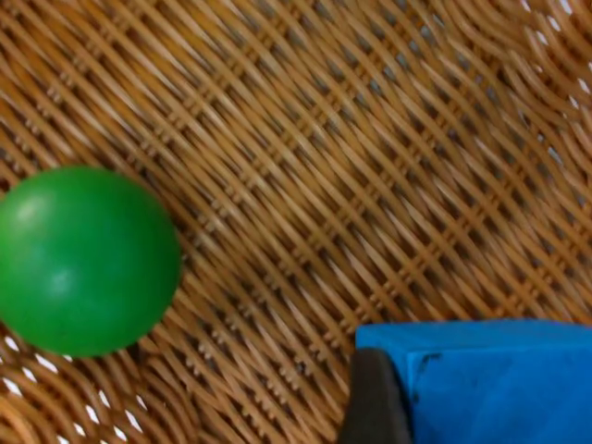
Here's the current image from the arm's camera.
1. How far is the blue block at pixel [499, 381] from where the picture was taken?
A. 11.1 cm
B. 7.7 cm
A.
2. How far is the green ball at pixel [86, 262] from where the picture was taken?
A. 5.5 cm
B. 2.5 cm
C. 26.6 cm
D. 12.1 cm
D.
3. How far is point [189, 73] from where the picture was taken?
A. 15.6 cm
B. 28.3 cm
A.
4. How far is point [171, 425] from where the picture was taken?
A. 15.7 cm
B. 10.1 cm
A.
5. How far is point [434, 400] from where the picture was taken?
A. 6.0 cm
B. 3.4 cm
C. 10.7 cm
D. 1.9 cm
C.
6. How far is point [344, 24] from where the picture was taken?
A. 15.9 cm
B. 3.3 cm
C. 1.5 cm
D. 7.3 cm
A.
